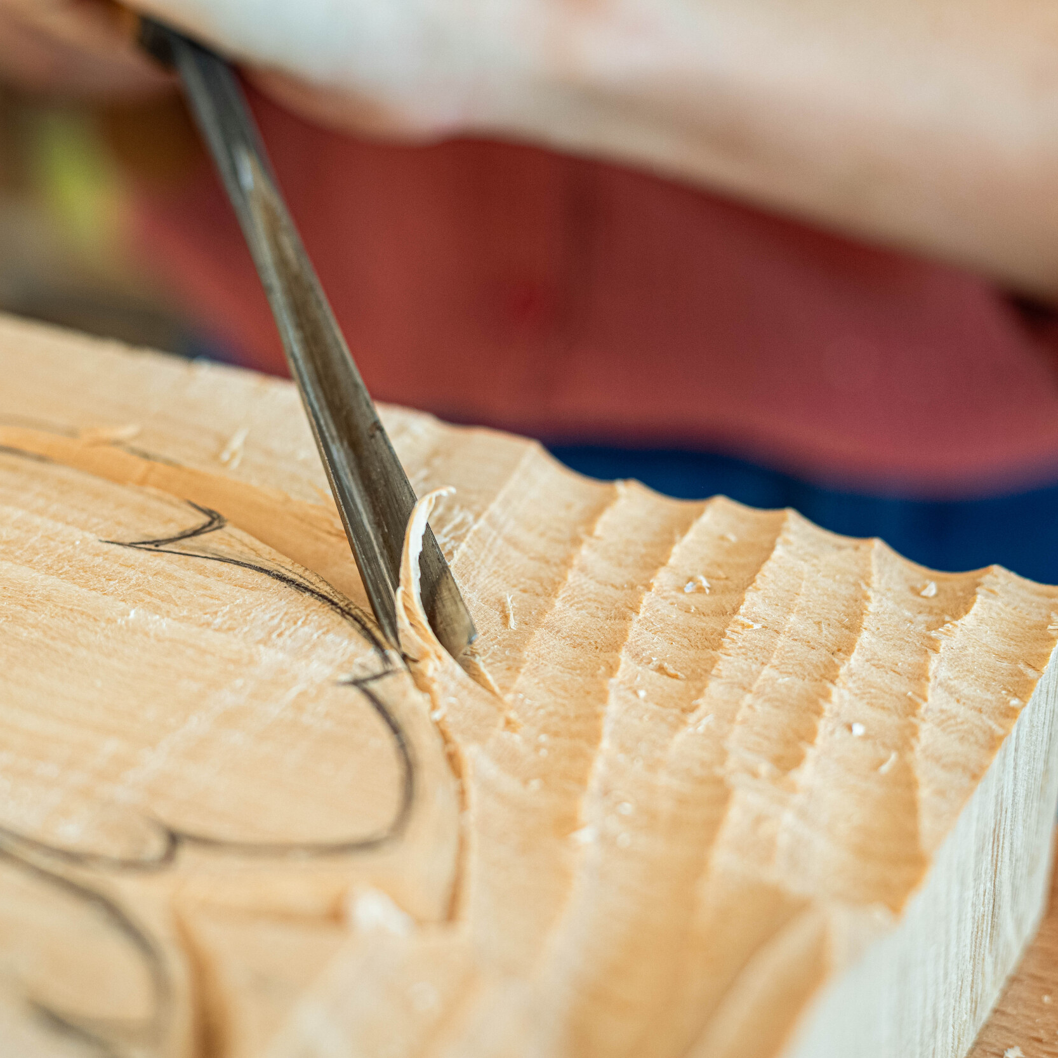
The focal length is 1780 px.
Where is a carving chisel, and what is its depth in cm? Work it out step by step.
Location: (317, 353)
Opposite edges: (150, 19), (450, 652)
Size in the image = sqrt((450 - 150)^2 + (652 - 19)^2) = 700 px
Actual size: about 11.0 cm
Distance from the camera = focal length * actual size / size in the image = 1780 * 11.0 / 700 = 28.0 cm
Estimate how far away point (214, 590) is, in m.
0.257
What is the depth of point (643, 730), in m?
0.233
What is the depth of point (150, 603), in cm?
25.2
